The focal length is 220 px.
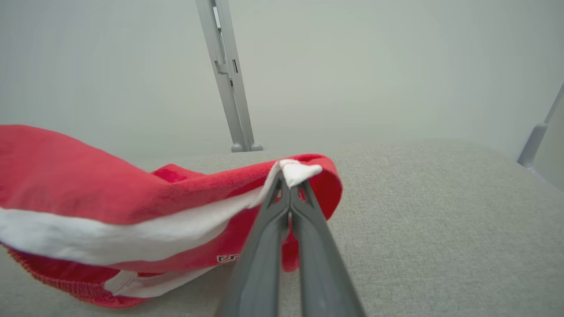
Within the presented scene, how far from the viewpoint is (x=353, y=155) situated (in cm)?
37.1

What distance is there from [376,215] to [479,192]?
0.146 metres

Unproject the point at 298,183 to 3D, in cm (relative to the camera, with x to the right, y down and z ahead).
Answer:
(0.7, 1.1, 9.3)

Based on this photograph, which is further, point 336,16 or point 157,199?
point 336,16

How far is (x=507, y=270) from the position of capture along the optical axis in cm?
18.2

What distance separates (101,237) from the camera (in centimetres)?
10.5

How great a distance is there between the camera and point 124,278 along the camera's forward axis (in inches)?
6.62

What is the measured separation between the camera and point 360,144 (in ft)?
1.345

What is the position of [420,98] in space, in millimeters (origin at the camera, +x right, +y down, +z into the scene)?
(406, -174, 634)

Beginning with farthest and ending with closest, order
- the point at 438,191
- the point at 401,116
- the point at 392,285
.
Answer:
1. the point at 401,116
2. the point at 438,191
3. the point at 392,285

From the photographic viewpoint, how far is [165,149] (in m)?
0.769

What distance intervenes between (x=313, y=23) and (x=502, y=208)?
0.535m

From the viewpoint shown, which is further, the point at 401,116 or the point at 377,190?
the point at 401,116

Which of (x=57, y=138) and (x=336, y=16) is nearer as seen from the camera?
(x=57, y=138)

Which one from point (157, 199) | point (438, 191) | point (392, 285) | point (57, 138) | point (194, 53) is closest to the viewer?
point (157, 199)

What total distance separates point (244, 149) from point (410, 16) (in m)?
0.598

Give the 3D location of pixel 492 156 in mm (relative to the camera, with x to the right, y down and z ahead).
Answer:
(344, -2, 345)

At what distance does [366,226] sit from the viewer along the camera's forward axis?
0.771ft

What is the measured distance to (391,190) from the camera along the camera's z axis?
28.2 cm

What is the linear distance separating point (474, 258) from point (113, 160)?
0.988 feet

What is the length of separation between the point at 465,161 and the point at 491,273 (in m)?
0.208

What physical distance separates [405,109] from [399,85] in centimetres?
8.1

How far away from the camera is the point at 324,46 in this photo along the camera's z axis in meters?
0.574
